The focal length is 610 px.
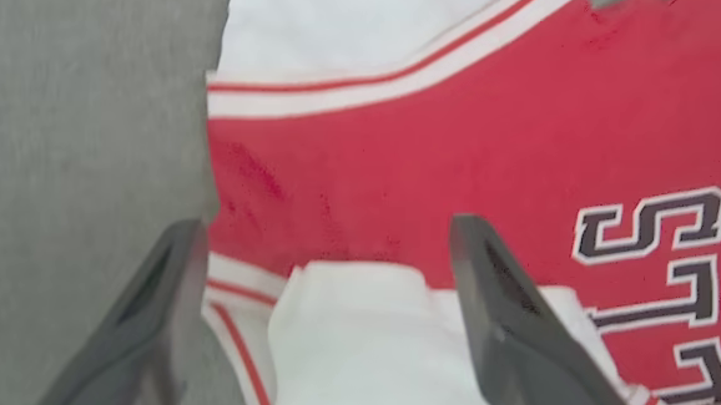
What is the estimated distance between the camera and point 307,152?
246mm

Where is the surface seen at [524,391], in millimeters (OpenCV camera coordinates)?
(20, 23, 75)

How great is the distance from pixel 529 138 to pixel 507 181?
0.88 inches

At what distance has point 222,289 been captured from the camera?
23.1cm

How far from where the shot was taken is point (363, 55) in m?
0.255

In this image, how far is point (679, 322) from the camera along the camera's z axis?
0.810 feet

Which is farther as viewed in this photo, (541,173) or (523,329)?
(541,173)

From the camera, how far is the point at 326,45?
254 millimetres

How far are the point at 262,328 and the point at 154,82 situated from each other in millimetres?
115

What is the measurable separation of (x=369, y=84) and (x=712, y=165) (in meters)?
0.153

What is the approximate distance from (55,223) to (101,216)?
0.060ft

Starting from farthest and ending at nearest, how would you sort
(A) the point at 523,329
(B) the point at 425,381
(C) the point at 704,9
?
(C) the point at 704,9
(B) the point at 425,381
(A) the point at 523,329

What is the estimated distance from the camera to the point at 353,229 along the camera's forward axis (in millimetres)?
239

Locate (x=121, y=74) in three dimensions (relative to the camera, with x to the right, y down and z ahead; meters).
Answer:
(-0.103, -0.056, 0.258)

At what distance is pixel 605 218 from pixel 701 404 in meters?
0.080

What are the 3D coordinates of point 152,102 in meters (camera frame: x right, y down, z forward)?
(-0.088, -0.042, 0.255)

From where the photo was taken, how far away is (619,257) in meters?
0.250

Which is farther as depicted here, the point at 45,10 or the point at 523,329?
the point at 45,10

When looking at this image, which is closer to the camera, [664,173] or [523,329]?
[523,329]

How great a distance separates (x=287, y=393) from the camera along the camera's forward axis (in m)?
0.214

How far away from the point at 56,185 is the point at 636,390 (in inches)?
9.35

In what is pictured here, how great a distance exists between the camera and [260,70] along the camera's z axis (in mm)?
249

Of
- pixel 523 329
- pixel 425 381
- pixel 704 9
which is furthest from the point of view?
pixel 704 9
